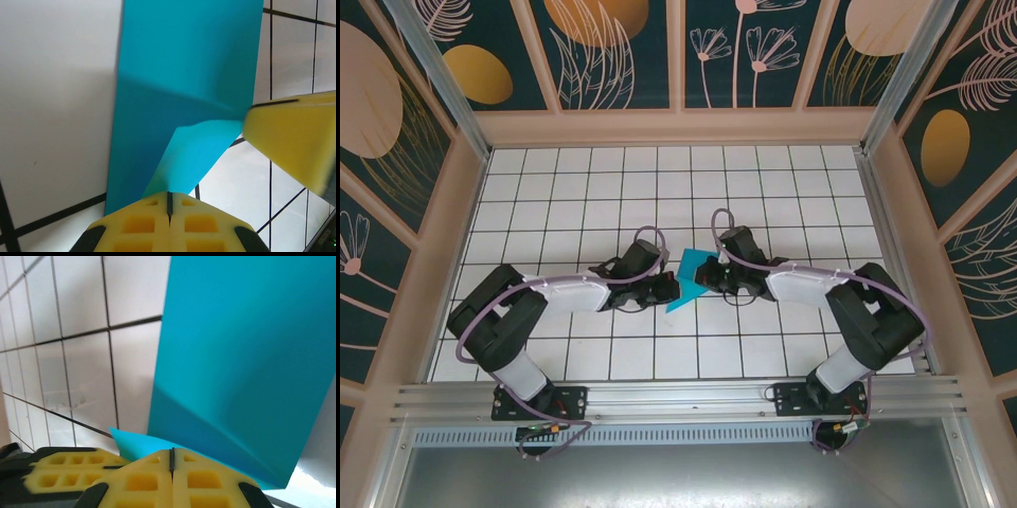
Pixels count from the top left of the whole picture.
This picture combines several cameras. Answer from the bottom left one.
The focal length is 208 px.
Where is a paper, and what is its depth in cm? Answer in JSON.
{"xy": [246, 350], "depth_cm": 10.2}
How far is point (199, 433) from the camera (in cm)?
12.5
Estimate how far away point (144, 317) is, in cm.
14.7
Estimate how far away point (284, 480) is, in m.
0.096
